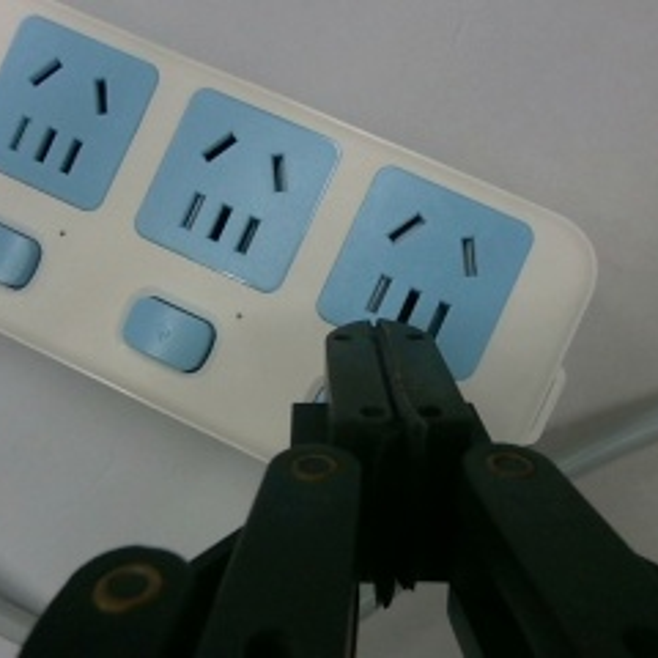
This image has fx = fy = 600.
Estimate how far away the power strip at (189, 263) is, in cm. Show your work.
Actual span ≈ 6.9 cm
Edge pixels: (134, 396), (263, 90)
Apparent span = √((263 - 134)² + (396 - 90)²) = 332 px
Depth = focal length × actual span / apparent span = 600 × 6.9 / 332 = 12.5 cm
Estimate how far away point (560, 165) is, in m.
0.146
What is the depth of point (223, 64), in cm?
15.3
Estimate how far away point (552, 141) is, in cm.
14.6
